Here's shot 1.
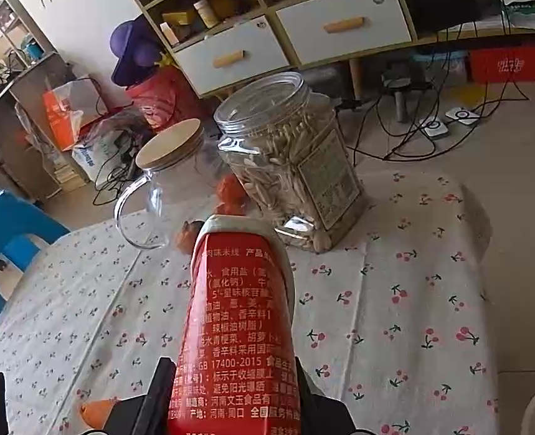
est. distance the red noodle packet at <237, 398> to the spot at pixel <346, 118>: 119 cm
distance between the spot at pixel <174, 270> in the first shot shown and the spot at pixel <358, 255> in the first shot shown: 22 cm
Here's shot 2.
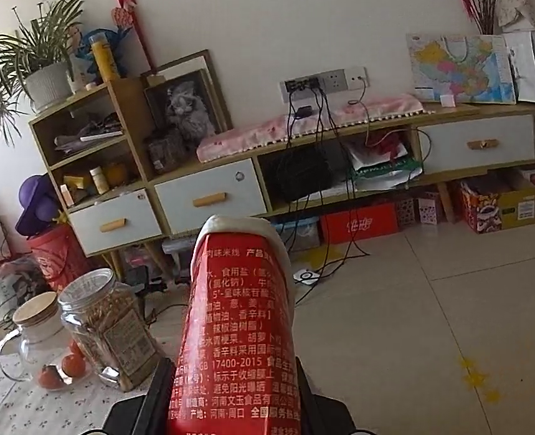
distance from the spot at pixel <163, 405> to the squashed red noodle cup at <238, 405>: 2 cm
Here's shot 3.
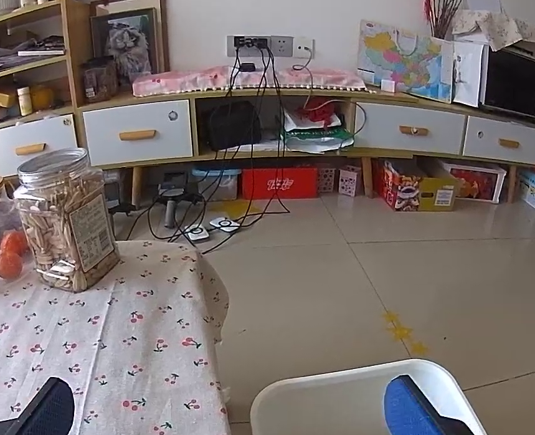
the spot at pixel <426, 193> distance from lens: 136 cm
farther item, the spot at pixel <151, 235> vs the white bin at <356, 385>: The spot at pixel <151, 235>
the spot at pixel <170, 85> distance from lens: 123 cm
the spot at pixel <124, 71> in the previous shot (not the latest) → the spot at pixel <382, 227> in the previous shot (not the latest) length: 117 cm
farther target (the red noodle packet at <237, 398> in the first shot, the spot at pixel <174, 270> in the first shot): The spot at pixel <174, 270> in the first shot
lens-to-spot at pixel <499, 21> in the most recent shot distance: 112 cm
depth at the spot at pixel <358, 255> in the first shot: 34 cm
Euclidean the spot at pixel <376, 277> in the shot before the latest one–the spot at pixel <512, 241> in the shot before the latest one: 51 cm
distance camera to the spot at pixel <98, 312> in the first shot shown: 44 cm
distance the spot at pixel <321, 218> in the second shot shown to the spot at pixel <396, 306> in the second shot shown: 48 cm
